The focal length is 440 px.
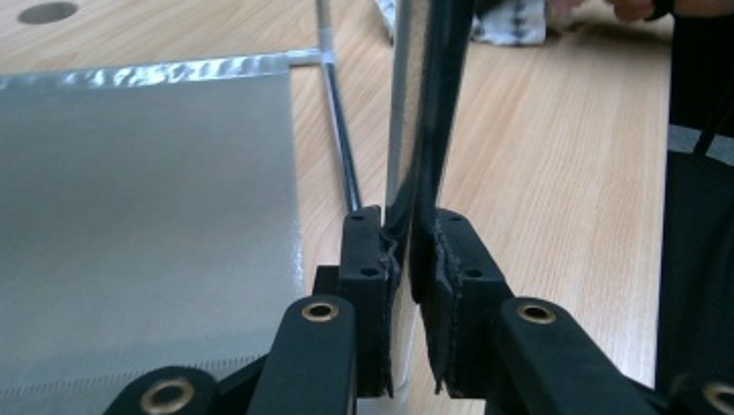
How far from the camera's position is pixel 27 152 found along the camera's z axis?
0.863 ft

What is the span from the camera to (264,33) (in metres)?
0.38

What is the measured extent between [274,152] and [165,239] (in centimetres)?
8.2

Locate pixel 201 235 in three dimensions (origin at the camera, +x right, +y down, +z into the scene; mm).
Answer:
(-83, 14, 219)

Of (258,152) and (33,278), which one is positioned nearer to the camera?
(33,278)

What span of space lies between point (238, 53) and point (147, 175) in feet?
0.48

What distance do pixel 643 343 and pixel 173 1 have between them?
46.3 centimetres

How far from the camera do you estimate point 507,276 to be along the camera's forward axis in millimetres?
204

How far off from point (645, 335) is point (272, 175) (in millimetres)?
196

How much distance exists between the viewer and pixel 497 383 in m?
0.07

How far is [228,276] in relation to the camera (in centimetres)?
20.2

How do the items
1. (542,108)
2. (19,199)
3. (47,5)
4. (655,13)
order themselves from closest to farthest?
(19,199), (542,108), (655,13), (47,5)

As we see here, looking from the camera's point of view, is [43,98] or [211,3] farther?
[211,3]

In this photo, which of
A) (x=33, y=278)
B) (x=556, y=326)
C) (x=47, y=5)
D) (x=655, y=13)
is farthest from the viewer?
(x=47, y=5)

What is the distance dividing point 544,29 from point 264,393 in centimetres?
37.0

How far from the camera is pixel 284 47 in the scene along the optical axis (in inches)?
14.09

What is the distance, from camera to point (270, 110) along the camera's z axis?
296 millimetres

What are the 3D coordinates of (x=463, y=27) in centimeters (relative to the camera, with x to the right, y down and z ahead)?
(1.5, -2.7, 6.8)

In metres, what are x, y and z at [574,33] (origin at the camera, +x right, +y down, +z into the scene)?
(0.175, -0.147, 0.377)

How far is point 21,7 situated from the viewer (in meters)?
0.41

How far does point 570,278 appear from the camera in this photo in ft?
0.67

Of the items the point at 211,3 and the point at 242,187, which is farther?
the point at 211,3

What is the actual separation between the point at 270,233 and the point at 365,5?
284mm
